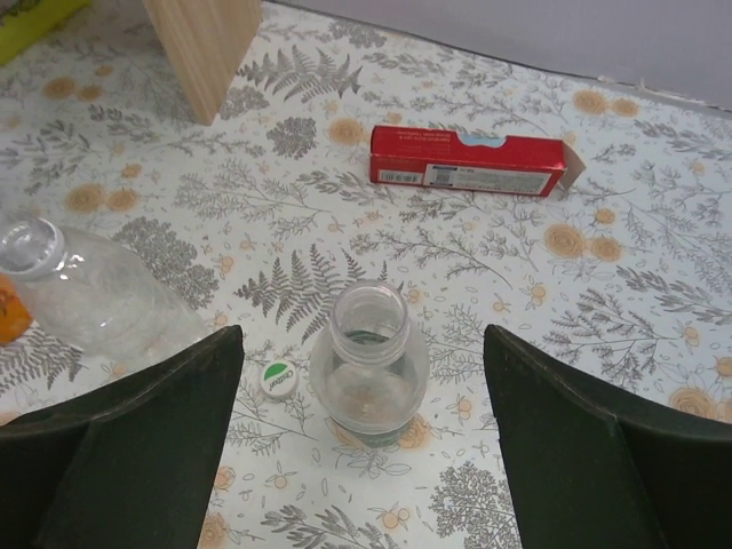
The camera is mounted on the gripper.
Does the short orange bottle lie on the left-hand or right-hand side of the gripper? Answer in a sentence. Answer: With respect to the fingers, the short orange bottle is located on the left.
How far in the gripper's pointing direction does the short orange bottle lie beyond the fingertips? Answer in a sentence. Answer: In the gripper's forward direction, the gap from the tips to the short orange bottle measures 14.1 cm.
